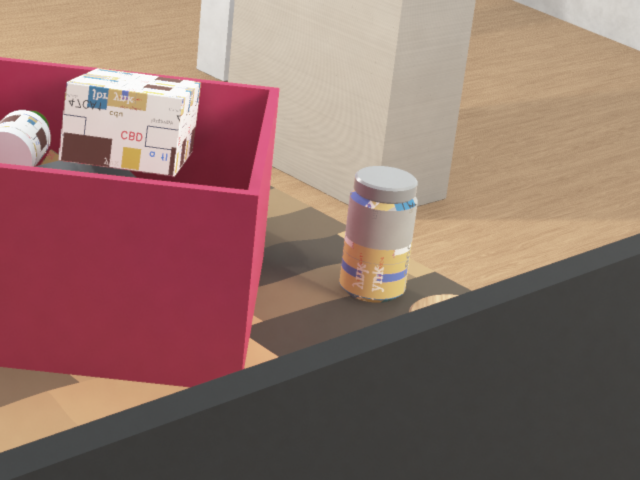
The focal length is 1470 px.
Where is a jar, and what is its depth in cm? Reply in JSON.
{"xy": [379, 234], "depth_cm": 130.8}
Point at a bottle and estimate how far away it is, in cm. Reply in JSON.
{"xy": [23, 138], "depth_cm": 120.3}
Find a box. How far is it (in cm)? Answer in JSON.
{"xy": [129, 121], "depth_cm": 116.5}
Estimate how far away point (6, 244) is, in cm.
112.4
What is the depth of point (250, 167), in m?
1.362
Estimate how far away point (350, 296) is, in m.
1.349
